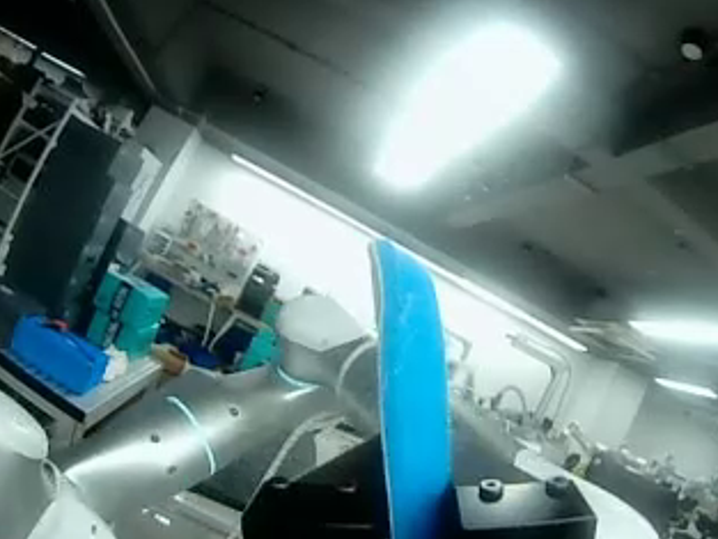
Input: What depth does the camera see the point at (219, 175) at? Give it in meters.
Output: 4.867 meters
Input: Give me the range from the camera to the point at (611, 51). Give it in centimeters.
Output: 171.1 centimeters
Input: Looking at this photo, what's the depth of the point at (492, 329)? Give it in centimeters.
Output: 503.8 centimeters
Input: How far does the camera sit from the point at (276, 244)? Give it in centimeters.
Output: 487.7 centimeters
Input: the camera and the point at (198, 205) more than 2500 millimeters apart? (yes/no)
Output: yes
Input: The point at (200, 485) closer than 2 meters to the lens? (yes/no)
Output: yes
